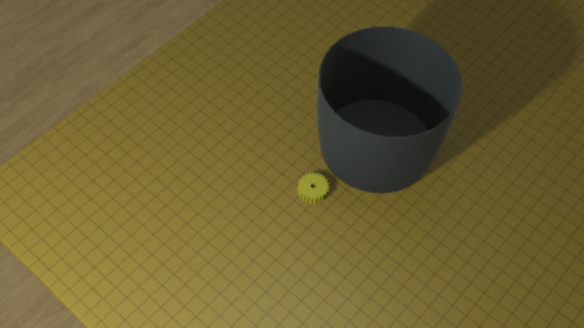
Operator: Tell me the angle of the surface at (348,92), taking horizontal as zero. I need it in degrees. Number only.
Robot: 83
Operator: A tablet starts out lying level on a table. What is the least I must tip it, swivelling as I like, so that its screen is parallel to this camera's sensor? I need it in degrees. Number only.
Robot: 33
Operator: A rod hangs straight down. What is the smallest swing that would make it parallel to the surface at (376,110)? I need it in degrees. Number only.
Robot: 90
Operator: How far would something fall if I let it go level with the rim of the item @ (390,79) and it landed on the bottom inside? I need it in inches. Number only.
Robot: 6
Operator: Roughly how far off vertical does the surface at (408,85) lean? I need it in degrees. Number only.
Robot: 5
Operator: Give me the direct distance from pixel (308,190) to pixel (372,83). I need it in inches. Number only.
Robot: 8
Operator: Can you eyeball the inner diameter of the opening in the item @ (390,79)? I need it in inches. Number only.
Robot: 7
